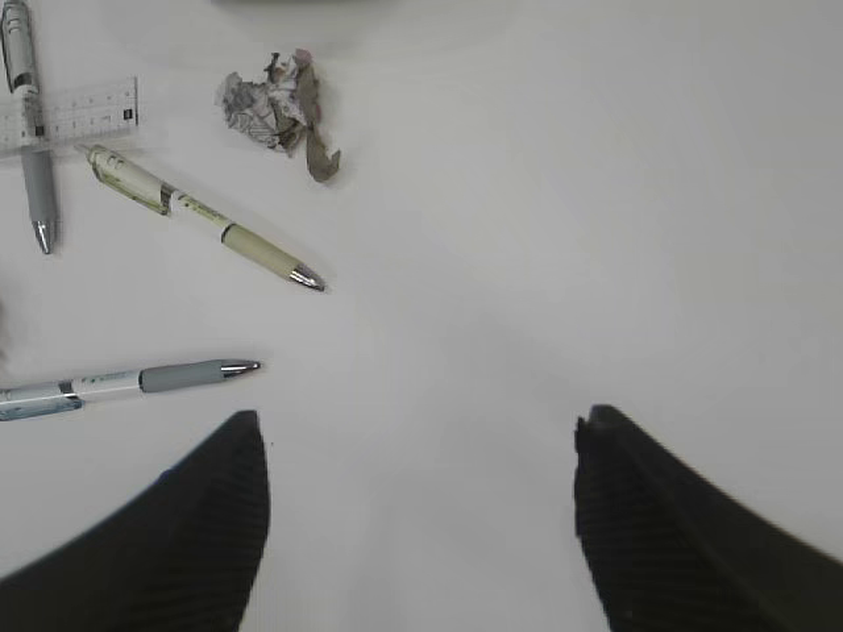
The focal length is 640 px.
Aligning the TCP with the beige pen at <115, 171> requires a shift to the left.
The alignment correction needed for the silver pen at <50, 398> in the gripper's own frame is 171 mm to the left and 100 mm down.
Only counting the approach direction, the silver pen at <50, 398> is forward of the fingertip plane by 165 mm.
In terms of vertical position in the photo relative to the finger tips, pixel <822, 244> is further up.
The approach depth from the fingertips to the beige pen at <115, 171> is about 222 mm.
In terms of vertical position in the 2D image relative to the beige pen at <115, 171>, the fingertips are further down.
